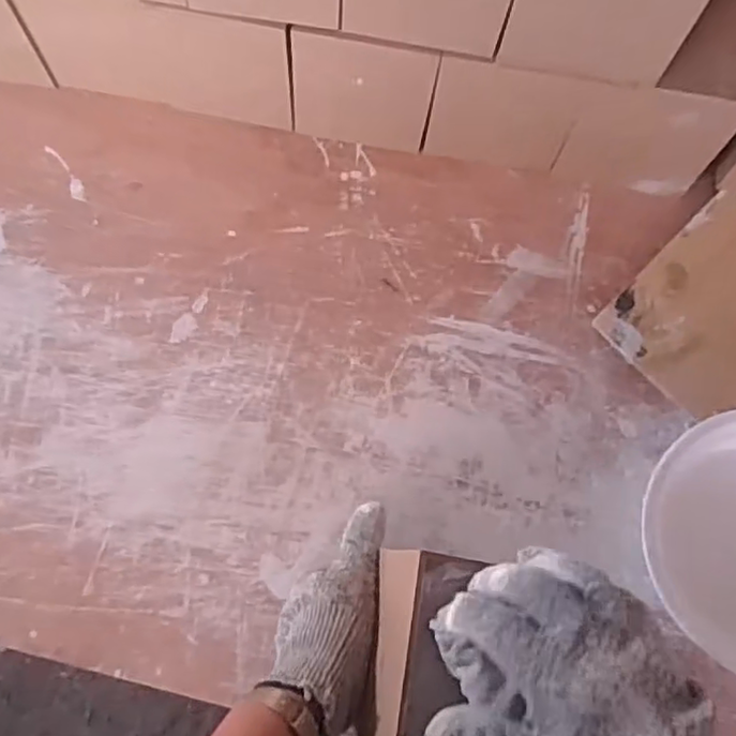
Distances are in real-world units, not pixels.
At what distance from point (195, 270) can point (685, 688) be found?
0.433 metres

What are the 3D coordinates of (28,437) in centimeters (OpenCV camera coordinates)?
(-26.0, 5.5, 48.7)

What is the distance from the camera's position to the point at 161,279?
1.757ft

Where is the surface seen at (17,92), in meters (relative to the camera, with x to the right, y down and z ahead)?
(-0.311, -0.240, 0.581)

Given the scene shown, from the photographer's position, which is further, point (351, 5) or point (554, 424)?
point (554, 424)

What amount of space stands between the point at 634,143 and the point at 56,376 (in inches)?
18.97

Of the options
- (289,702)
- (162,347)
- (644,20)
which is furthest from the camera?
(162,347)

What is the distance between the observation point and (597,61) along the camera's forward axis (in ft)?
1.562

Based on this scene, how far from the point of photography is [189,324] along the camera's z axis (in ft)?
1.722

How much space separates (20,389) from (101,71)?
10.85 inches

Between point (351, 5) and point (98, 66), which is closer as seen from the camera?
point (351, 5)

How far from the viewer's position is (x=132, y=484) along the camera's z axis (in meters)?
0.482

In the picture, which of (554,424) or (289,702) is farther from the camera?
(554,424)

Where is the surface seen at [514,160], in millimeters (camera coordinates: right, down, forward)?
(120, -172, 583)

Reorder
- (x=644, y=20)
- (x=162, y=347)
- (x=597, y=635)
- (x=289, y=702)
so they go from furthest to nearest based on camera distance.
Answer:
(x=162, y=347) → (x=644, y=20) → (x=289, y=702) → (x=597, y=635)

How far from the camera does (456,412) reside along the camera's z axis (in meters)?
0.517

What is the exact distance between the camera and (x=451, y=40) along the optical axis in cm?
47.7

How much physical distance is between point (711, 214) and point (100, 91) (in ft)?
1.717

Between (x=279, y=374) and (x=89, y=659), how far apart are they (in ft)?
0.807

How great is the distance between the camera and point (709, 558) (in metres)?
0.446

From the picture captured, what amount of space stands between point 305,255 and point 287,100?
0.125 metres

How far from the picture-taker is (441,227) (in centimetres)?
56.7

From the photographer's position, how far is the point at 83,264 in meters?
0.535
